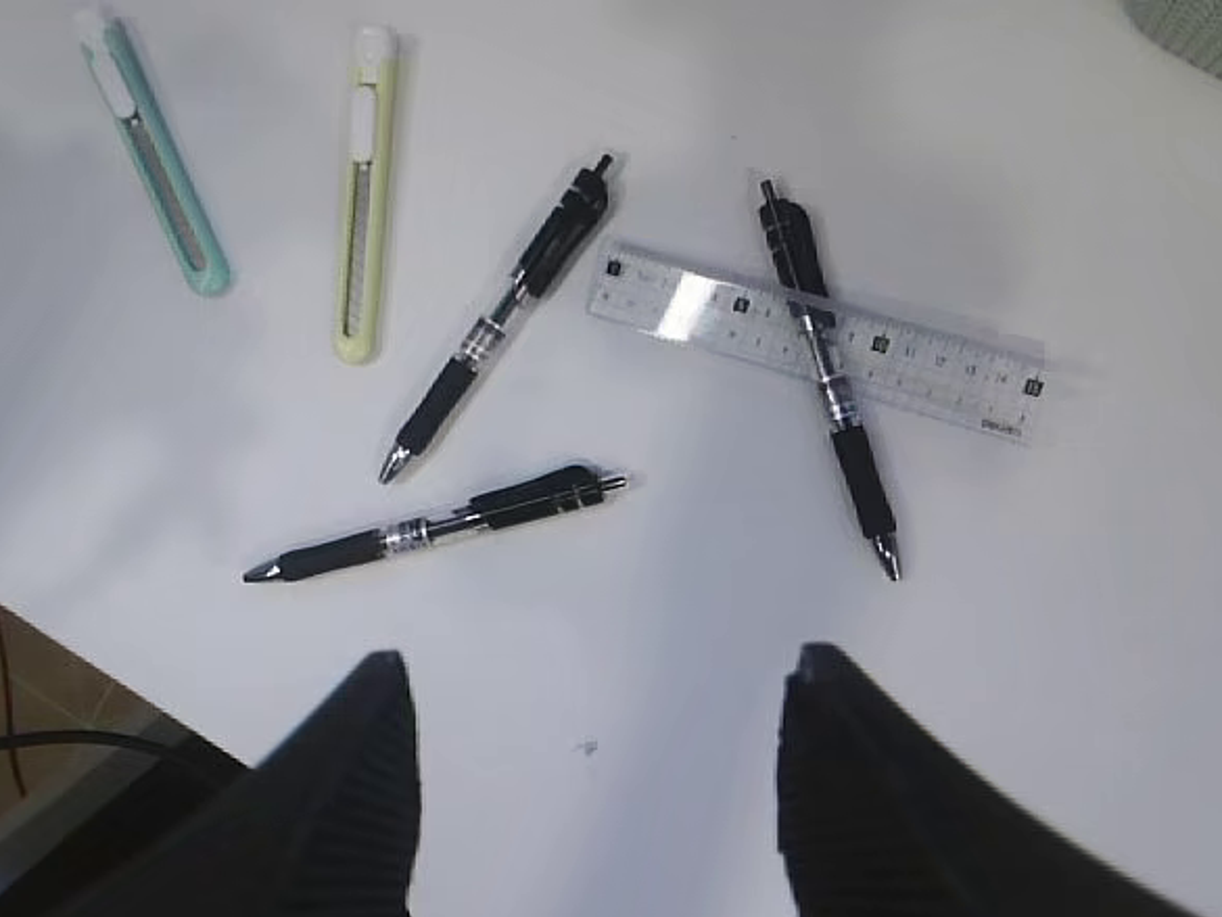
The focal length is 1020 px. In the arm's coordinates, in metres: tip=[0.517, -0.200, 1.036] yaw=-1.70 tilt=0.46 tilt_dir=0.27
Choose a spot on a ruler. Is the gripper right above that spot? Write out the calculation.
Ruler: at (976, 381)
Spot straight below the gripper: (708, 528)
Error right in the image ≈ 0.090 m
Error up in the image ≈ 0.051 m
Image right, in the arm's axes = (cos(yaw), sin(yaw)) = (cos(-1.70), sin(-1.70)) = (-0.129, -0.992)
Image up, in the arm's axes = (-sin(yaw), cos(yaw)) = (0.992, -0.129)
Move = error right · image right + error up · image up = 0.090 · (-0.129, -0.992) + 0.051 · (0.992, -0.129) = (0.039, -0.096) m
Target = tip + move = (0.517, -0.200) + (0.039, -0.096) = (0.556, -0.296) m
Distance to move = √(0.039² + (-0.096)²) = 0.104 m
Lined up (within 0.02 m)? 0.104 ≥ 0.02, so no
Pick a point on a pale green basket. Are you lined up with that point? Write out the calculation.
Pale green basket: at (1216, 36)
Spot straight below the gripper: (708, 528)
Error right in the image ≈ 0.158 m
Error up in the image ≈ 0.156 m
Image right, in the arm's axes = (cos(yaw), sin(yaw)) = (cos(-1.70), sin(-1.70)) = (-0.129, -0.992)
Image up, in the arm's axes = (-sin(yaw), cos(yaw)) = (0.992, -0.129)
Move = error right · image right + error up · image up = 0.158 · (-0.129, -0.992) + 0.156 · (0.992, -0.129) = (0.134, -0.177) m
Target = tip + move = (0.517, -0.200) + (0.134, -0.177) = (0.651, -0.377) m
Distance to move = √(0.134² + (-0.177)²) = 0.222 m
Lined up (within 0.02 m)? 0.222 ≥ 0.02, so no
